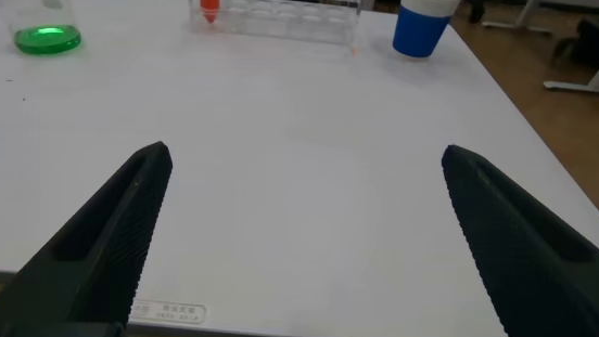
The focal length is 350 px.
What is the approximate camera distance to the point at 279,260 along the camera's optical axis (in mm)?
251

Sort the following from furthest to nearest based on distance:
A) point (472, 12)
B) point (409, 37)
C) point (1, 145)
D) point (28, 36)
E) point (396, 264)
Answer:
point (472, 12) > point (409, 37) > point (28, 36) > point (1, 145) > point (396, 264)

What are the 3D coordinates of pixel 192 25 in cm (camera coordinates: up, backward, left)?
(21.1, -51.2, 15.8)

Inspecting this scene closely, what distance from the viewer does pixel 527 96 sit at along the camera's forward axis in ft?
6.594

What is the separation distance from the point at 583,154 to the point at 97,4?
1.984 meters

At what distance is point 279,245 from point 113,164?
16.2cm

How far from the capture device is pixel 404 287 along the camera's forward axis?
0.249 m

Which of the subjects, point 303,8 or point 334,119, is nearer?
point 334,119

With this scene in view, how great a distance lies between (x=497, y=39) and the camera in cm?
257.8

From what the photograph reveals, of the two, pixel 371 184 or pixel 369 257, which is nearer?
pixel 369 257

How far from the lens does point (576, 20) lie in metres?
3.150

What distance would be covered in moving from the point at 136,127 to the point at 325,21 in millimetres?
326

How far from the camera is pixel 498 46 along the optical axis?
2497 mm

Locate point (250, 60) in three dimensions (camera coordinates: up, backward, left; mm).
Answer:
(142, -459, 65)

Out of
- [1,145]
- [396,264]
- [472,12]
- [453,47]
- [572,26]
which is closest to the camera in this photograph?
[396,264]

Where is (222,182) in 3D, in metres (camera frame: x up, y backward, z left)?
(-0.012, -0.298, 0.065)

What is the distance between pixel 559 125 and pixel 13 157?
2195mm

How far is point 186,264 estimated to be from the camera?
238mm

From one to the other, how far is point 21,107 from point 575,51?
3.065m

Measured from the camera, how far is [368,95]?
0.431 meters

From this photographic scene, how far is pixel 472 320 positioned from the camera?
239 mm

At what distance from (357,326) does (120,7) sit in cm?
56.9

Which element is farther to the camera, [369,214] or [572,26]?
[572,26]
